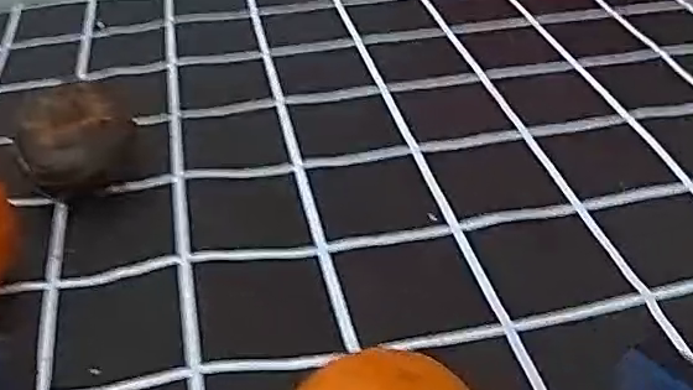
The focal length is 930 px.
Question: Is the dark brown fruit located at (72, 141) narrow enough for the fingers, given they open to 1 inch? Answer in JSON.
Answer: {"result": false}

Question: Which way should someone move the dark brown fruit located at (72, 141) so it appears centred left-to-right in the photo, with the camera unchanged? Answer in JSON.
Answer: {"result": "right"}

